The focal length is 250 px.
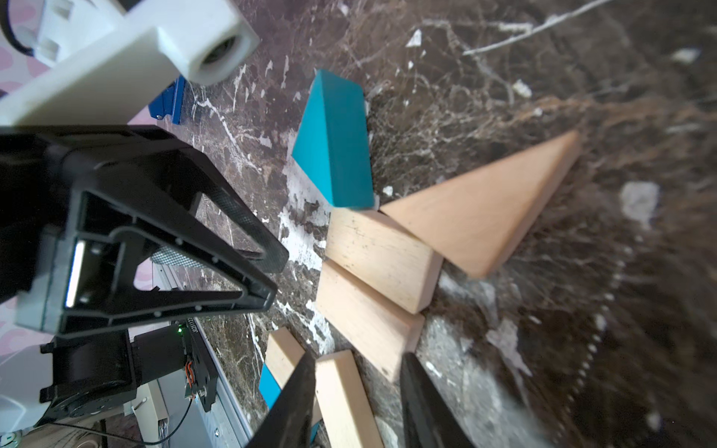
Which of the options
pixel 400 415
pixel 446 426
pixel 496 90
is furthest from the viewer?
pixel 400 415

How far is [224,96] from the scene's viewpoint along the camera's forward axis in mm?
253

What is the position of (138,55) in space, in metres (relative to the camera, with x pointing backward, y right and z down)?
(-0.094, -0.081, -0.059)

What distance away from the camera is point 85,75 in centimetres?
9.2

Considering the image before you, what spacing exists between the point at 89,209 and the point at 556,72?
158mm

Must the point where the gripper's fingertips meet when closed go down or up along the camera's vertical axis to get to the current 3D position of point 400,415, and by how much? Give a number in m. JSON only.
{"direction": "down", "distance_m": 0.040}

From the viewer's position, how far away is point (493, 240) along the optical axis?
0.07 meters

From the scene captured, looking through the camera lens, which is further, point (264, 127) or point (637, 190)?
point (264, 127)

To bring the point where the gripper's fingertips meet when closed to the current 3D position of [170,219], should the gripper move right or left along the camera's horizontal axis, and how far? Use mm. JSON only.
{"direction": "left", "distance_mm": 72}

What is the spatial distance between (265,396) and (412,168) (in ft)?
0.67

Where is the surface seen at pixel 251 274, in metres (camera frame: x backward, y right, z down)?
(-0.116, -0.048, 0.022)

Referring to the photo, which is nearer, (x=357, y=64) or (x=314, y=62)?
(x=357, y=64)

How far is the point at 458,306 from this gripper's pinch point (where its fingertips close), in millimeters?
47

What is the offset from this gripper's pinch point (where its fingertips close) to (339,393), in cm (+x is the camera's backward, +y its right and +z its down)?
(-4.2, -1.0, 3.5)

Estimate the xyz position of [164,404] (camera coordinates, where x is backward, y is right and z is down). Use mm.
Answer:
(-604, -461, 405)

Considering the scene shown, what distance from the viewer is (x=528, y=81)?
3.28 inches

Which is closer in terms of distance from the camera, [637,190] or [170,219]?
[637,190]

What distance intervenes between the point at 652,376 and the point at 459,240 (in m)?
0.06

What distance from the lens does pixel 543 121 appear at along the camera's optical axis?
0.267 ft

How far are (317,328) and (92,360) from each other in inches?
12.92

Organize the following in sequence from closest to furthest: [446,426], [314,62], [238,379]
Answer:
[446,426] → [314,62] → [238,379]

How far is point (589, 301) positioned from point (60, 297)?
0.585 ft

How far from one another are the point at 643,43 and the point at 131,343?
52.3 cm

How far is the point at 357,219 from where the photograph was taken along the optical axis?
121 mm

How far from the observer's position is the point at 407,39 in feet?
0.37

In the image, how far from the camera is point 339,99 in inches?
4.60

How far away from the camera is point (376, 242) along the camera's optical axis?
11.4 cm
